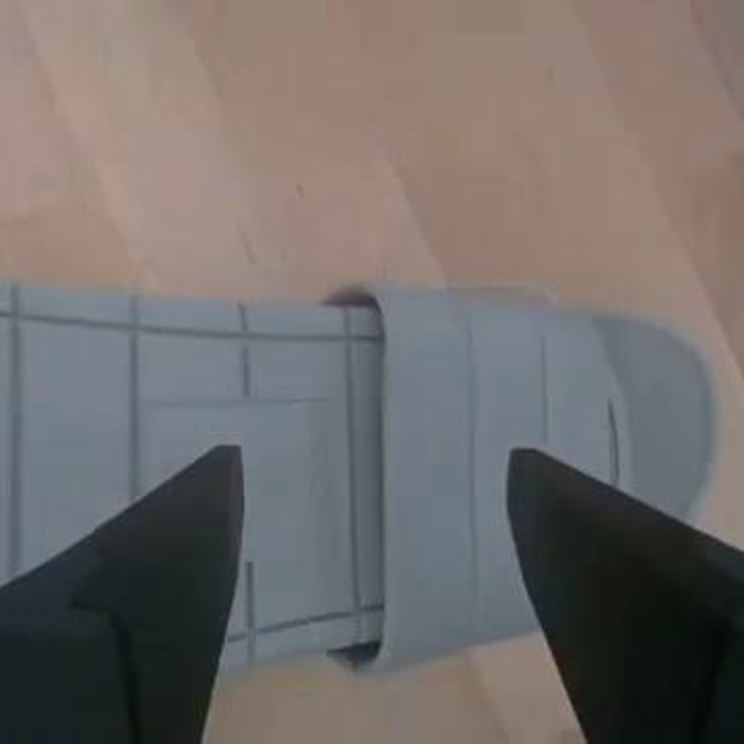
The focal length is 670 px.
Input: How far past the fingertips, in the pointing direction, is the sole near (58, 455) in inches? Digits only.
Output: 1.5
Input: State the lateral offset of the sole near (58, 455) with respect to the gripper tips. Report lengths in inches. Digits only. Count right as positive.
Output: -2.8
